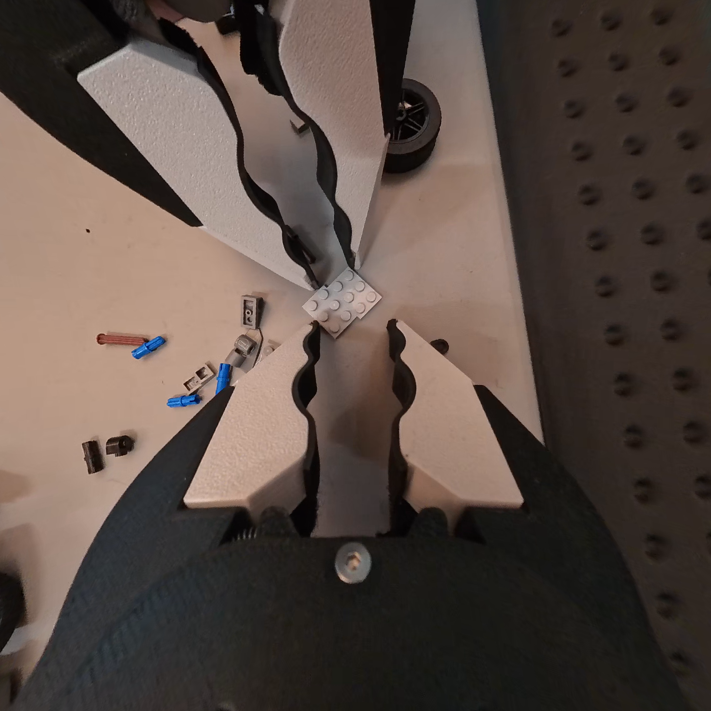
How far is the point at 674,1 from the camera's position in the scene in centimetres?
14.2

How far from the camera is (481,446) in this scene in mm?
74

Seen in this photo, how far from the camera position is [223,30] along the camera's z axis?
17.1cm

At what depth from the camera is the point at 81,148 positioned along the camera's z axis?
0.235ft

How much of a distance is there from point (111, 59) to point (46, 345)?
161mm

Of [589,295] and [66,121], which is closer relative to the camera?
[66,121]

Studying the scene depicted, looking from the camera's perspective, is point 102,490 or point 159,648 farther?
point 102,490

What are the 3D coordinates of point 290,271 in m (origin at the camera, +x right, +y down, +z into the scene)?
(-0.028, -0.036, 0.127)

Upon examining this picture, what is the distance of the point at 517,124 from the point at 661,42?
0.071 metres

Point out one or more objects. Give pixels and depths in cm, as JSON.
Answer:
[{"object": "worktop", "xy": [76, 270], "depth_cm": 16.3}, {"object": "light grey studded plate", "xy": [342, 303], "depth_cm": 15.4}]

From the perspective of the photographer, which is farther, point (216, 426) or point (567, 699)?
point (216, 426)

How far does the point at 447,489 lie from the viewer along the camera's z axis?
0.064 metres

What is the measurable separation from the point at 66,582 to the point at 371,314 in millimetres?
201

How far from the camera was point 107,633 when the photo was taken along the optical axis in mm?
45

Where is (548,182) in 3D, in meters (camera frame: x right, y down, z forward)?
(0.091, -0.081, 0.140)

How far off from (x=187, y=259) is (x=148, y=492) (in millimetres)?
136

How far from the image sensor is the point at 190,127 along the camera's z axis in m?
0.076

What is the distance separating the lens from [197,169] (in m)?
0.084
